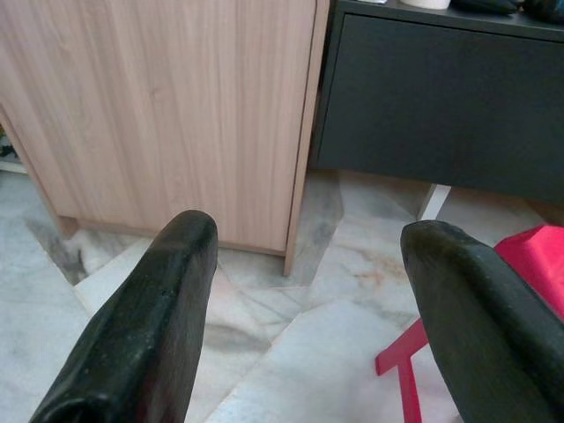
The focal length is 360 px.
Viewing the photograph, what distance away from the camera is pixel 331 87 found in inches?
27.70

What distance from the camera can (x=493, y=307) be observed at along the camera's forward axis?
6.3 cm

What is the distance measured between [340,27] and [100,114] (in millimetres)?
450

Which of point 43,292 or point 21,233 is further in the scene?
point 21,233

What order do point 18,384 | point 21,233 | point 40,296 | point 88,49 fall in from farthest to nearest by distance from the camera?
point 21,233 → point 40,296 → point 18,384 → point 88,49

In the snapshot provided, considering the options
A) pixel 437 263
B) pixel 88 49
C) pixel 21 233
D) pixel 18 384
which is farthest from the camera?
pixel 21 233

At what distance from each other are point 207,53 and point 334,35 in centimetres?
24.6

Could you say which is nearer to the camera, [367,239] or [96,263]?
[96,263]

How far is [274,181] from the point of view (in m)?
0.673

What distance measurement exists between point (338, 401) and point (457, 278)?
0.685m

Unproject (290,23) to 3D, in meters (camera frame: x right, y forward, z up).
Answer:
(0.009, 0.483, 0.254)

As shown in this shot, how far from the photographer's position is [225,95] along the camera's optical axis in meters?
0.568

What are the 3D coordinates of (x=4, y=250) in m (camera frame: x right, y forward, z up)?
(-0.665, 0.845, -0.098)

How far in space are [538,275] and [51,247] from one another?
96.7 centimetres

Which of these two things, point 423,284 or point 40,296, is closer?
point 423,284

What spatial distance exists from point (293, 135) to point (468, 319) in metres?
0.550

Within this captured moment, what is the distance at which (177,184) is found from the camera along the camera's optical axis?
711 millimetres

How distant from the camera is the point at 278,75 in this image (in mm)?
534

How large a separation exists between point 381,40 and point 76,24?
1.619 feet

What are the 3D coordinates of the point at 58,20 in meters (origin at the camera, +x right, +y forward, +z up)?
(-0.333, 0.525, 0.280)

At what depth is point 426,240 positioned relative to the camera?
0.090m

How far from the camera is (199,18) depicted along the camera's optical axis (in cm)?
49.5

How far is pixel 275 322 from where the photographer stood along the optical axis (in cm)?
77.2
